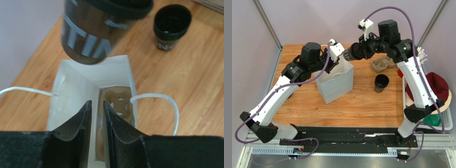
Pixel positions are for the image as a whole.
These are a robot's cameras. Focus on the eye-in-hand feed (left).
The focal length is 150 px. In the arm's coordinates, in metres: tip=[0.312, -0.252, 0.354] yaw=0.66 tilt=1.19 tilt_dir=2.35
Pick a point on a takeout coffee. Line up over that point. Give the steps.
Takeout coffee: at (93, 31)
Going straight down, the gripper lands at: (130, 123)
Gap right in the image: about 0.006 m (measured in the arm's xy plane; from this camera angle, the point appears left of the landing spot)
Gap up in the image: about 0.060 m
Image right, in the arm's axes = (cos(yaw), sin(yaw)) = (cos(0.66), sin(0.66)) = (0.790, 0.613)
Image up, in the arm's axes = (-sin(yaw), cos(yaw)) = (-0.613, 0.790)
Move = gap right * image right + gap up * image up = 0.006 * (0.790, 0.613) + 0.060 * (-0.613, 0.790) = (-0.032, 0.051) m
Goal = tip + move = (0.312, -0.252) + (-0.032, 0.051) = (0.280, -0.201) m
Distance to move = sqrt((-0.032)^2 + 0.051^2) = 0.060 m
Lined up before moving (within 0.02 m)? 0.060 >= 0.02, so no
